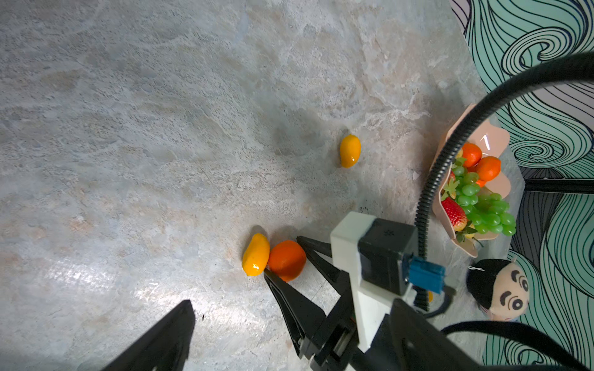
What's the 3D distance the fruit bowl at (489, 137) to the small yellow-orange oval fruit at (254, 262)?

approximately 49.2 centimetres

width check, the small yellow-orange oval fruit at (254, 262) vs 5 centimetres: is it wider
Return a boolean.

false

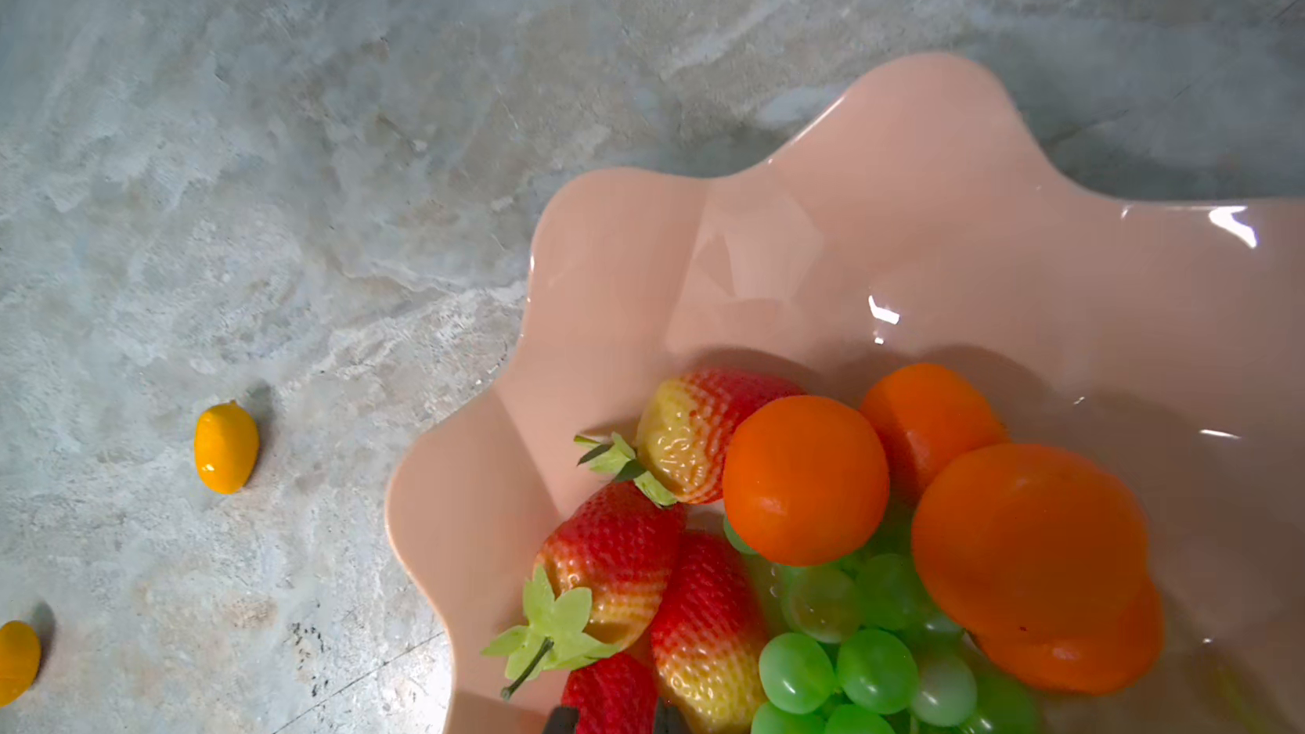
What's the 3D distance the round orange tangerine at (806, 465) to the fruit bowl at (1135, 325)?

approximately 9.4 centimetres

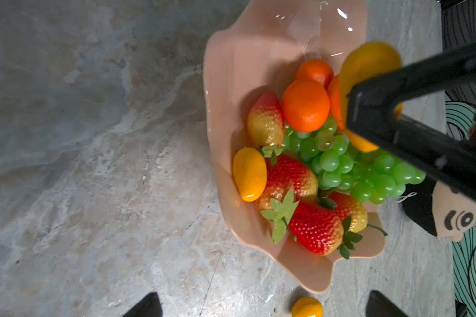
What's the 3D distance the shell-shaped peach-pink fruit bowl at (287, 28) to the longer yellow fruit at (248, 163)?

approximately 12.7 centimetres

